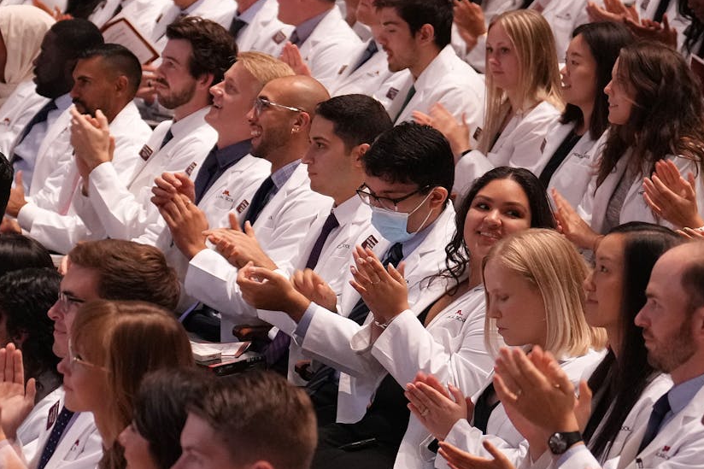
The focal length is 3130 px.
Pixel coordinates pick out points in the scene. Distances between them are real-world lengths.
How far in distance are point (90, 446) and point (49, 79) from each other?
8.23 metres

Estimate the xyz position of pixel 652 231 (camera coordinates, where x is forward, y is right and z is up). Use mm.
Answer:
(9118, 877, 10)

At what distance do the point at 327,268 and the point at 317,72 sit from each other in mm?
5383

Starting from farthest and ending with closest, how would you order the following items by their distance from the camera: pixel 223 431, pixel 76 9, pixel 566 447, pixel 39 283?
pixel 76 9 > pixel 39 283 > pixel 566 447 > pixel 223 431

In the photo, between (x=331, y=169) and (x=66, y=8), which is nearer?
(x=331, y=169)

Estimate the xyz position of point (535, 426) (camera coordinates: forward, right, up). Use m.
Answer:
(8.35, 0.49, -0.51)

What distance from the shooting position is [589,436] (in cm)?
891

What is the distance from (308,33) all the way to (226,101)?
4.21m

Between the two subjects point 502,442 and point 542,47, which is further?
point 542,47

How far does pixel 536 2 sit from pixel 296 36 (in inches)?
57.2

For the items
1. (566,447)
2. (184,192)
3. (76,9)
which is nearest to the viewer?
(566,447)

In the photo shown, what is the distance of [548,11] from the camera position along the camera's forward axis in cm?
1758

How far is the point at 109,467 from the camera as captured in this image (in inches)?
316

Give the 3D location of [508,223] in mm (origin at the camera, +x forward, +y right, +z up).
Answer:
(10634, 533, 38)

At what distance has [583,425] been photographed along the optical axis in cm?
892

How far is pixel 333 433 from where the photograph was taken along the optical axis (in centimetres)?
1107

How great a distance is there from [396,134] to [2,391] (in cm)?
262

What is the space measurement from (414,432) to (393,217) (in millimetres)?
1497

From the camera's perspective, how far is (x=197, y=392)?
6.82 m

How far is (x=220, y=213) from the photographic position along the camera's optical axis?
13892 mm

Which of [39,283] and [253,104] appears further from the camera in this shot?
[253,104]

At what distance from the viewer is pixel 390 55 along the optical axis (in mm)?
15833

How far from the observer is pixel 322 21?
18.1 metres
